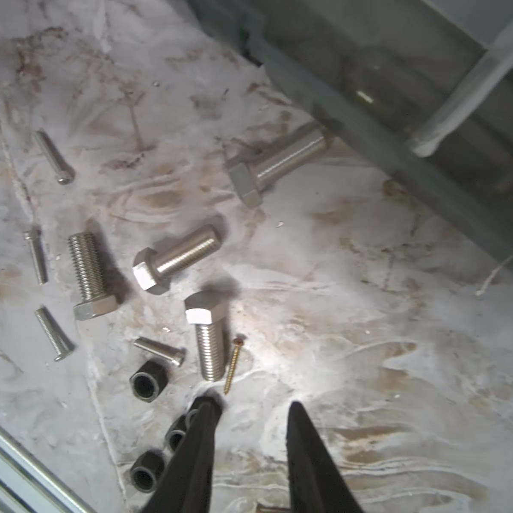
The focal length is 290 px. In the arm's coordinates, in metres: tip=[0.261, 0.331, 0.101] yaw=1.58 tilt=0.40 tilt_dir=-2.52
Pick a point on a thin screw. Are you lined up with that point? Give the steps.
Thin screw: at (238, 340)
Spot straight below the gripper: (280, 323)
Offset right in the image ≈ -0.026 m
Offset up in the image ≈ -0.012 m
Image right, in the arm's axes = (cos(yaw), sin(yaw)) = (cos(1.58), sin(1.58)) = (-0.009, 1.000)
Image up, in the arm's axes = (-sin(yaw), cos(yaw)) = (-1.000, -0.009)
Move = offset right × image right + offset up × image up = -0.026 × (-0.009, 1.000) + (-0.012) × (-1.000, -0.009) = (0.012, -0.026) m
Goal = tip + move = (0.261, 0.331) + (0.012, -0.026) = (0.273, 0.305) m
Distance to move = √(0.012² + (-0.026)²) = 0.029 m
Lined up (within 0.02 m)? 0.029 ≥ 0.02, so no
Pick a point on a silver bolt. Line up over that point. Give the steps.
Silver bolt: at (156, 266)
Spot straight below the gripper: (280, 323)
Offset right in the image ≈ -0.070 m
Offset up in the image ≈ 0.034 m
Image right, in the arm's axes = (cos(yaw), sin(yaw)) = (cos(1.58), sin(1.58)) = (-0.009, 1.000)
Image up, in the arm's axes = (-sin(yaw), cos(yaw)) = (-1.000, -0.009)
Move = offset right × image right + offset up × image up = -0.070 × (-0.009, 1.000) + 0.034 × (-1.000, -0.009) = (-0.033, -0.070) m
Goal = tip + move = (0.261, 0.331) + (-0.033, -0.070) = (0.228, 0.261) m
Distance to move = √((-0.033)² + (-0.070)²) = 0.077 m
Already lined up (within 0.02 m)? 0.077 ≥ 0.02, so no
